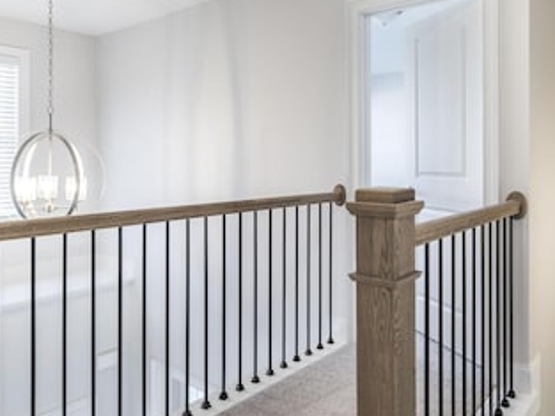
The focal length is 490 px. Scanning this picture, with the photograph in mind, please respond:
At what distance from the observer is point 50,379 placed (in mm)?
4526

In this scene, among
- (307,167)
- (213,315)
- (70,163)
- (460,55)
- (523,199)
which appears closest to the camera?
(523,199)

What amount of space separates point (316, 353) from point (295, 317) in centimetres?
27

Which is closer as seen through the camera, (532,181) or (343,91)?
(532,181)

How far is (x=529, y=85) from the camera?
2.15m

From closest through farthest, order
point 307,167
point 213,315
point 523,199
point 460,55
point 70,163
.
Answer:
1. point 523,199
2. point 460,55
3. point 307,167
4. point 213,315
5. point 70,163

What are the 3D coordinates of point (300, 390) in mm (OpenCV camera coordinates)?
(137, 896, 2595)

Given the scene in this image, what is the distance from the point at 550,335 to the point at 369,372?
1693 millimetres

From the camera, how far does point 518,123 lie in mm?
2200

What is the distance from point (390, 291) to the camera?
53.9 inches

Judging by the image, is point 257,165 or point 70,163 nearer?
point 257,165

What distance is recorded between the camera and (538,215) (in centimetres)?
232

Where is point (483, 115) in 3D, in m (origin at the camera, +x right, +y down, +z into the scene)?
(1.05, -0.47, 2.35)

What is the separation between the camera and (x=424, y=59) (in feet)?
9.85

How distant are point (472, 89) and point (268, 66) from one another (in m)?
1.45

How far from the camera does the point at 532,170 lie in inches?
87.8

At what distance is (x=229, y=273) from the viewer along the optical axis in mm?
3774

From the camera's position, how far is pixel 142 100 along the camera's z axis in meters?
4.63

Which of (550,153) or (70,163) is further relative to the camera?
(70,163)

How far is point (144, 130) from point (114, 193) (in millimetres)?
811

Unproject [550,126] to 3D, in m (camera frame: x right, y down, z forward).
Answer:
(1.48, -0.44, 2.46)

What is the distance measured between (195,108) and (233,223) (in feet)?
3.21

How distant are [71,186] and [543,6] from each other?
3.01 meters
